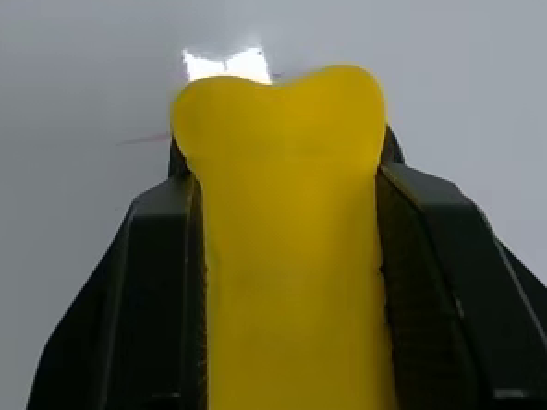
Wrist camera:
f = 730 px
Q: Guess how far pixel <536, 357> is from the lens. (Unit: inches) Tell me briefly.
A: From the lens, pixel <536, 357> is about 2.6 inches away.
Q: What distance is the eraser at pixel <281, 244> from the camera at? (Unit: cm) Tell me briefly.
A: The eraser at pixel <281, 244> appears at a camera distance of 9.4 centimetres.
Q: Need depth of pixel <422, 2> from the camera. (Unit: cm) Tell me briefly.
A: Seen from the camera, pixel <422, 2> lies at a depth of 13.3 centimetres.
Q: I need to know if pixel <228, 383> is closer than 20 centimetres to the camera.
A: yes
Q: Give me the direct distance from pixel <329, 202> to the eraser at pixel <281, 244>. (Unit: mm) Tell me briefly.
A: Taking depth into account, pixel <329, 202> and the eraser at pixel <281, 244> are 9 millimetres apart.
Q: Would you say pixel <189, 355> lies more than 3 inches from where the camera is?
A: no
